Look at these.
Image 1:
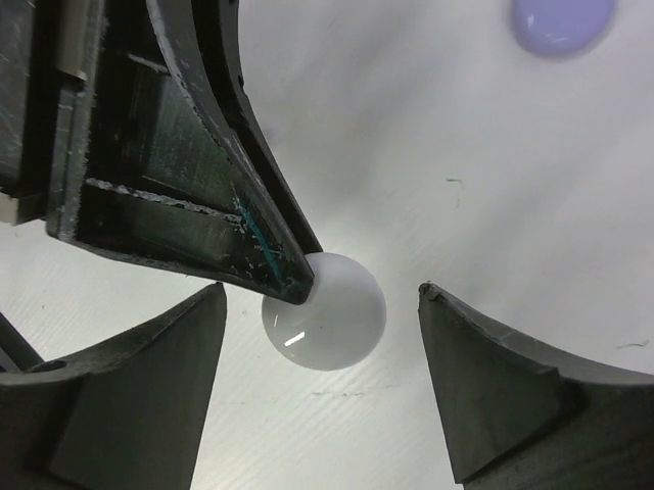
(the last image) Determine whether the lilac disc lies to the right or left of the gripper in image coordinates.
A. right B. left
A
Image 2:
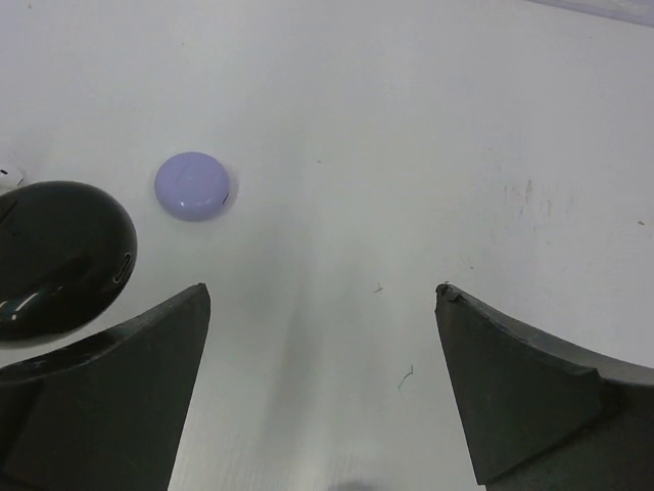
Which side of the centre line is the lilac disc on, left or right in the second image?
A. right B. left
B
